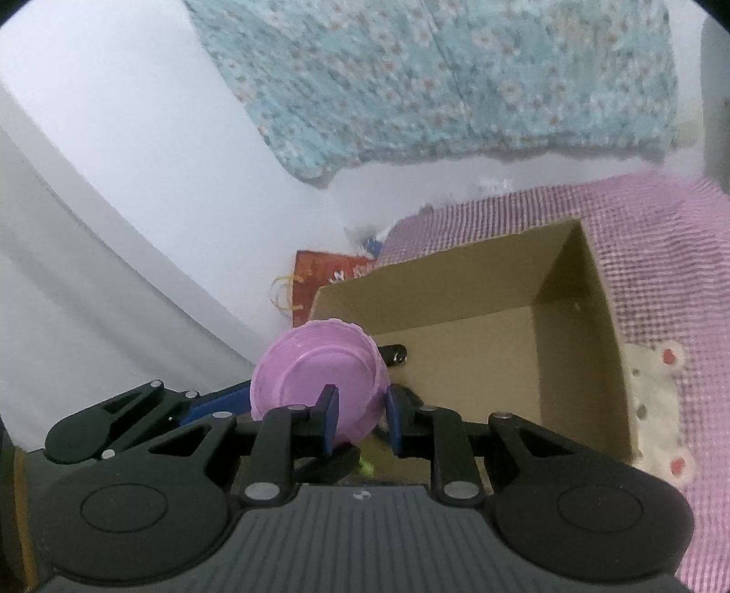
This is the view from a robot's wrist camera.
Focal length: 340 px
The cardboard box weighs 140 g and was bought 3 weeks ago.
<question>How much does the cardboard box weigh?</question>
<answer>The cardboard box weighs 140 g.</answer>
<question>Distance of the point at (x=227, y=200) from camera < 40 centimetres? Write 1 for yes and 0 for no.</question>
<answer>0</answer>
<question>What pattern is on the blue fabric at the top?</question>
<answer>The blue fabric has a floral pattern.</answer>
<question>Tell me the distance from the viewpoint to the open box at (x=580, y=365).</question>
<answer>26.8 centimetres.</answer>
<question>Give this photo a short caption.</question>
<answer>Gripper holding a pink item by an open box</answer>
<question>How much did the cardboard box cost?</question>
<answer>Can't tell from the photo.</answer>
